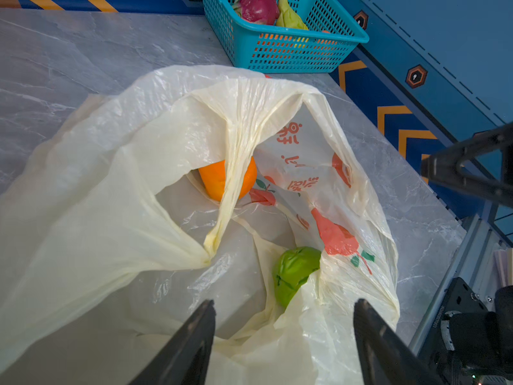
Relative to the orange fruit at [214, 179], is a rightward gripper move in the camera view a move away from or toward it?
away from
To keep the orange fruit at [214, 179] from colliding with the green fruit at [298, 263], which sideways direction in the image should it not be moved, left or right?
right
